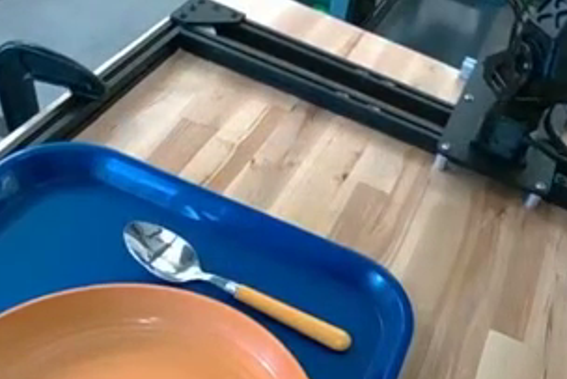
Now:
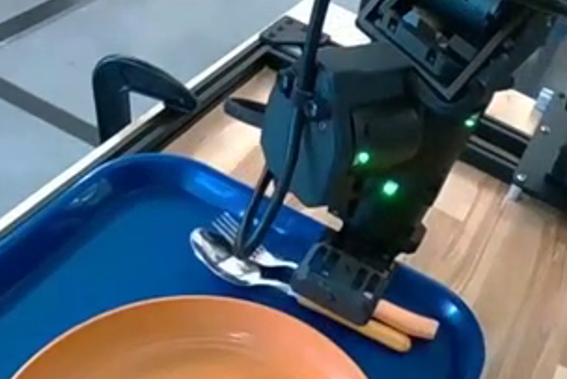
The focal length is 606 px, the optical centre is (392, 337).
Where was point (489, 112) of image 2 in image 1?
[411, 83]
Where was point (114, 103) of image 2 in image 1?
[18, 93]
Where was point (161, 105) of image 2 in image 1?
[68, 93]
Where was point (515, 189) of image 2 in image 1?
[441, 159]
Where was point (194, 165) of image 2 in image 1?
[108, 152]
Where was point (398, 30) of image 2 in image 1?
moved
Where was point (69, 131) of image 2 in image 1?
out of view
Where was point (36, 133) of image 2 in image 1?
out of view
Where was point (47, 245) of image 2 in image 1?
out of view
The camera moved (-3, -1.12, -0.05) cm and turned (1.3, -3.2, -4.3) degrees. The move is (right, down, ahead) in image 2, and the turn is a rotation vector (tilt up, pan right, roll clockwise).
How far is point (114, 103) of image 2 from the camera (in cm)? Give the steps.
Match in image 1: (18, 93)
Lens distortion: too large to triangulate
Depth ≈ 57.1 cm
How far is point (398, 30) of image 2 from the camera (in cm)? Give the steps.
Match in image 1: it moved, so can't triangulate
Depth ≈ 31.4 cm
